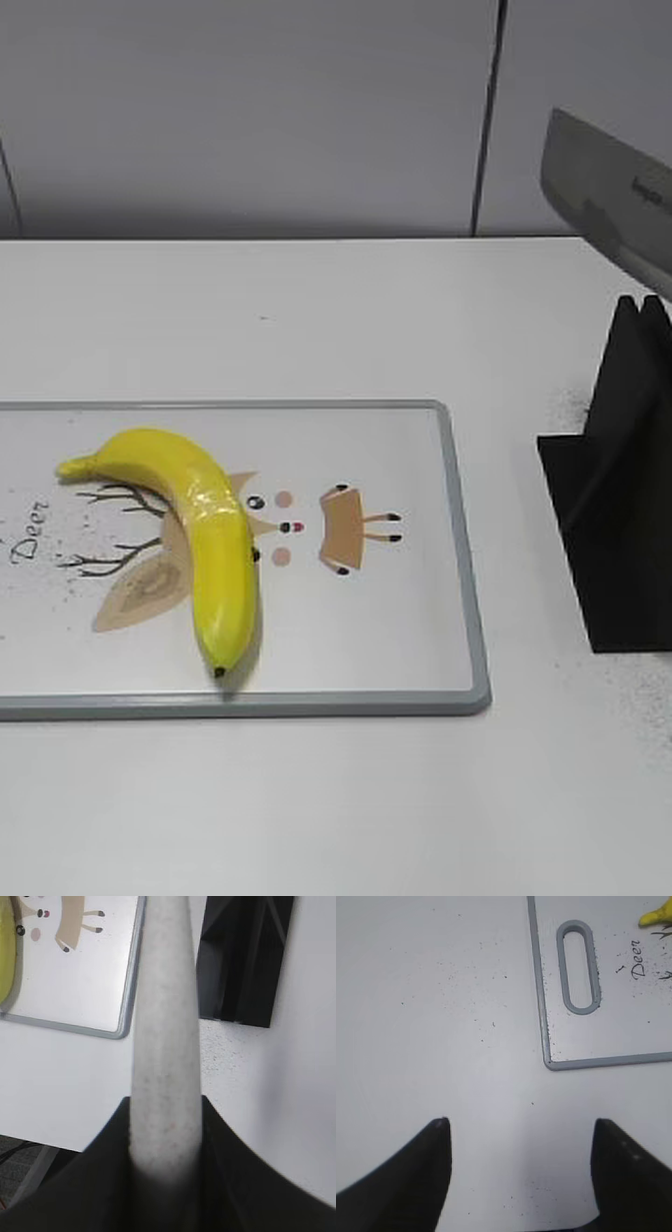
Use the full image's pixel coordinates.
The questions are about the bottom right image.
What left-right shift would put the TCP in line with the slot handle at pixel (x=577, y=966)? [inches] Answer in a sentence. Taken left-right from the claw, the slot handle at pixel (x=577, y=966) is located 2.6 inches right.
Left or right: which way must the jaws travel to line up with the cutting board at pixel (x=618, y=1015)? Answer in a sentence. From the hand's current position, the cutting board at pixel (x=618, y=1015) is to the right.
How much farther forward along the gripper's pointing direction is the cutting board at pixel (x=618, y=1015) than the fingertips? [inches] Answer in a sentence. The forward distance from the fingertips along the gripper's axis to the cutting board at pixel (x=618, y=1015) is 10.1 inches.
